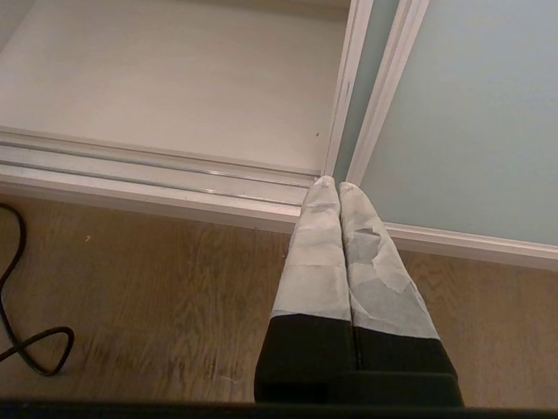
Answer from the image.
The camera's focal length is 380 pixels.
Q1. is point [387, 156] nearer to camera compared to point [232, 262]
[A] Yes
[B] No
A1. [A] Yes

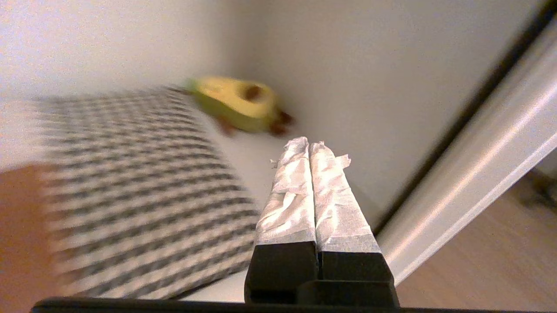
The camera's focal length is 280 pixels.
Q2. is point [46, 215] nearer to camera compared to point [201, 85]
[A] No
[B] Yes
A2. [B] Yes

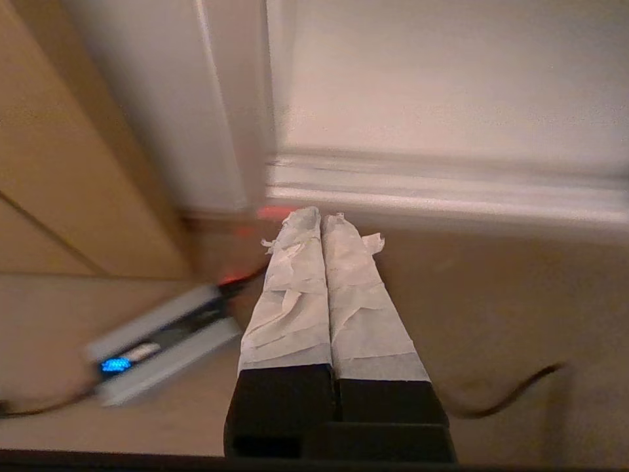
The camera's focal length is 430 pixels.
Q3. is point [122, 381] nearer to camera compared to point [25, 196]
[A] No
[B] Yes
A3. [A] No

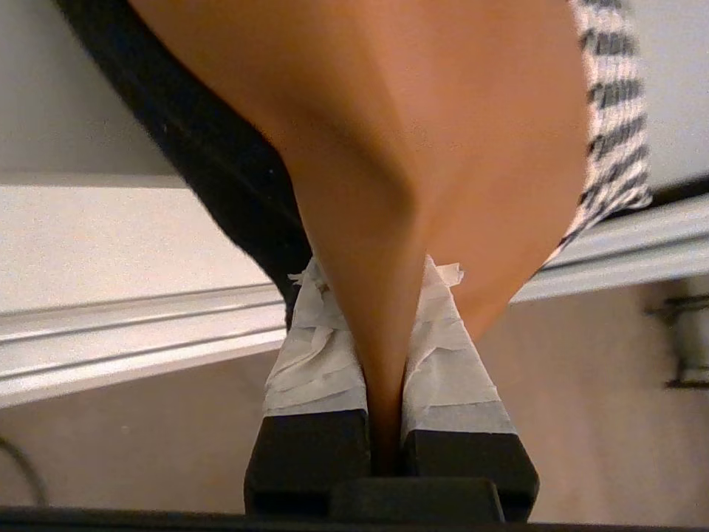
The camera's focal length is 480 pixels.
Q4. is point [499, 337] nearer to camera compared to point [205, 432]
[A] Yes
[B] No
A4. [B] No

